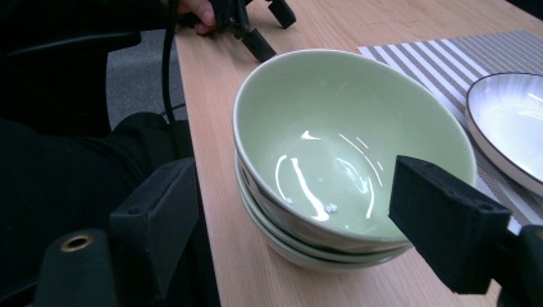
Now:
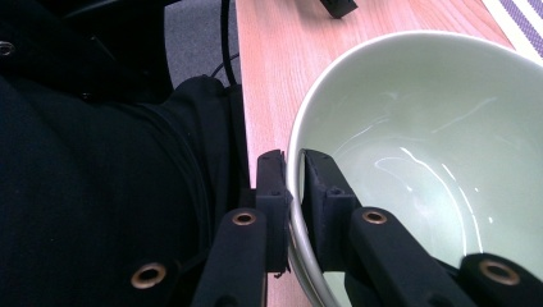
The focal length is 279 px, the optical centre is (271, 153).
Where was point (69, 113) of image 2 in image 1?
[20, 129]
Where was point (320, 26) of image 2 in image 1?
[249, 67]
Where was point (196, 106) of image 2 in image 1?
[142, 136]
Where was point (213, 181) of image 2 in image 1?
hidden
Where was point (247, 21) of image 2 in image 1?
[188, 63]
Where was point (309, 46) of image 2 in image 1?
[241, 82]
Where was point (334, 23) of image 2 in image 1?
[260, 66]
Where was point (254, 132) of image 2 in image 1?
[200, 146]
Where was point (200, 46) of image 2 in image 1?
[133, 101]
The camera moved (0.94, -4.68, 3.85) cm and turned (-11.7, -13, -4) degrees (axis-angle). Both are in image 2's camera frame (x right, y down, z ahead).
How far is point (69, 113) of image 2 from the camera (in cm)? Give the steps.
Same point in image 1: (20, 129)
Lens distortion: small
Without the rotation = (20, 129) rotated by (11.7, 13, 4) degrees = (113, 64)
Shift in y = 64 - 113 = -49 px
Pixels from centre = 64 - 153 = -89 px
Depth = (focal length · move down - pixels from centre · move ahead) / shift = (279 · (-4.68) - (-89) · 3.85) / (-49) = (-1305.72 - (-342.65)) / (-49) = -963.07 / (-49) = 19.7 cm
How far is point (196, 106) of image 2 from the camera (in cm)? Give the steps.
Same point in image 1: (142, 136)
Lens distortion: small
Without the rotation = (142, 136) rotated by (11.7, 13, 4) degrees = (213, 74)
Shift in y = 74 - 106 = -32 px
Pixels from centre = 74 - 153 = -79 px
Depth = (focal length · move down - pixels from centre · move ahead) / shift = (279 · (-4.68) - (-79) · 3.85) / (-32) = (-1305.72 - (-304.15)) / (-32) = -1001.57 / (-32) = 31.3 cm
